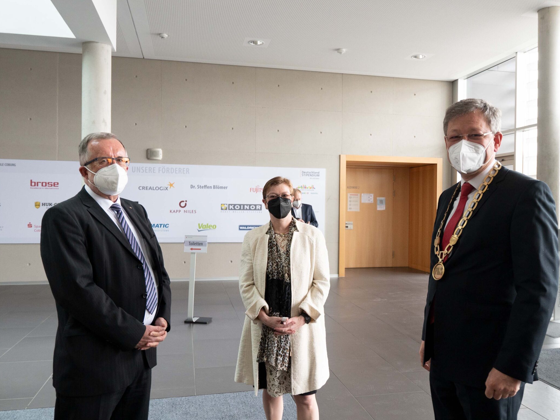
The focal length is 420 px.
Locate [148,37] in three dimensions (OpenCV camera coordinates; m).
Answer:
(-2.19, -2.88, 7.16)

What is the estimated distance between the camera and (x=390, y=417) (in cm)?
298

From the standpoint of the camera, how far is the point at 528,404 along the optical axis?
10.5 ft

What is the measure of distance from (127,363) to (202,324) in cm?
374

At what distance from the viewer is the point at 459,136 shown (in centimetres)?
165

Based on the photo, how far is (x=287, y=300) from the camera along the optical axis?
87.3 inches

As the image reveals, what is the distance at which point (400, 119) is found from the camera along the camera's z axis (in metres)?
9.18

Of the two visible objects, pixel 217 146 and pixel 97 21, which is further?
pixel 217 146

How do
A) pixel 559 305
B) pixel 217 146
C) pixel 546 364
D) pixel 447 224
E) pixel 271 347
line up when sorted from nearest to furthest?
pixel 447 224
pixel 271 347
pixel 546 364
pixel 559 305
pixel 217 146

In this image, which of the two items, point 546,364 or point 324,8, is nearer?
point 546,364

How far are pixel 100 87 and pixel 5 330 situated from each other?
306 centimetres

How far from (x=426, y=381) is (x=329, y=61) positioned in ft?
20.6

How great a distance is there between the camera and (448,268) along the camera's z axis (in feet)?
5.23

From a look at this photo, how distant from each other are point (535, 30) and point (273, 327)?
6834 mm

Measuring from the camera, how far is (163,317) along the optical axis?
6.52 feet

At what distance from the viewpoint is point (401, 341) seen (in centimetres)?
470

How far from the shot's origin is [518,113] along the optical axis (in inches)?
299

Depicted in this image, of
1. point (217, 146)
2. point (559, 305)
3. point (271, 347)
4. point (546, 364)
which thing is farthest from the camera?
point (217, 146)

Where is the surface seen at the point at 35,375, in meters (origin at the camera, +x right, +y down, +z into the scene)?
(-2.13, 1.44, 3.78)

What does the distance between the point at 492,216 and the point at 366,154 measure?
7744 millimetres

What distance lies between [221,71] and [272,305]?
709 cm

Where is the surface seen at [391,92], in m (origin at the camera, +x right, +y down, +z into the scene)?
(2.43, -2.55, 9.13)

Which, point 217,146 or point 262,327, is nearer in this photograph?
point 262,327
